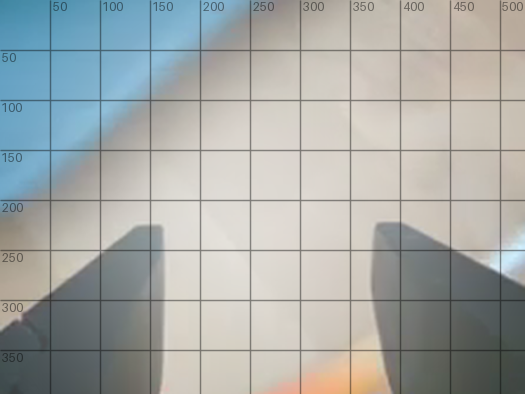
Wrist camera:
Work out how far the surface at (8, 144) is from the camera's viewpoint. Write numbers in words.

twenty-three centimetres

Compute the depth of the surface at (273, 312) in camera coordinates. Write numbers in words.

twenty-one centimetres

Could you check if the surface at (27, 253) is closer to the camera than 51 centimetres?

yep

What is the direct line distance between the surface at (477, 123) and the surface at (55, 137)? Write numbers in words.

eleven centimetres

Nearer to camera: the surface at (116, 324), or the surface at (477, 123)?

the surface at (116, 324)

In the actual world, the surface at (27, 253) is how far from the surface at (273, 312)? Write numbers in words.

eight centimetres

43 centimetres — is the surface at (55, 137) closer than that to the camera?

yep

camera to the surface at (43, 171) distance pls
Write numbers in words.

twenty-one centimetres

